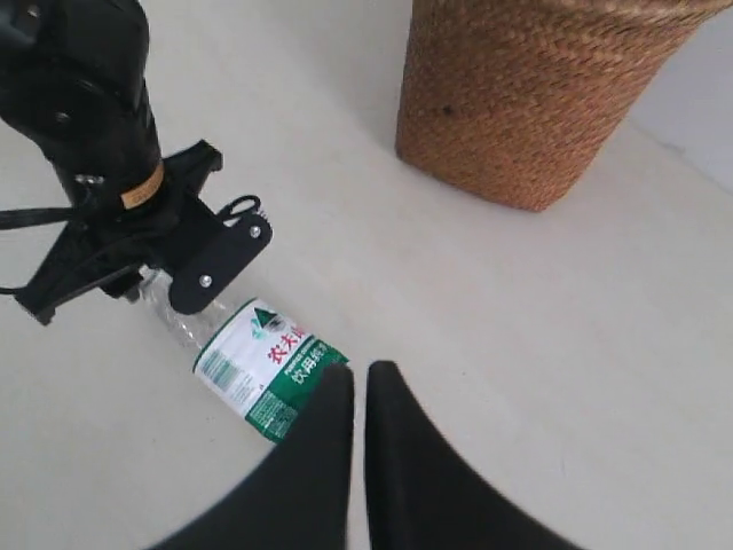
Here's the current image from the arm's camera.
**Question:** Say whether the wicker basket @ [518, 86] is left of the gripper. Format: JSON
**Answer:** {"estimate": false}

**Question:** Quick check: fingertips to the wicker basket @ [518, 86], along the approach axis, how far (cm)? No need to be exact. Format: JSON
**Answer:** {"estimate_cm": 32}

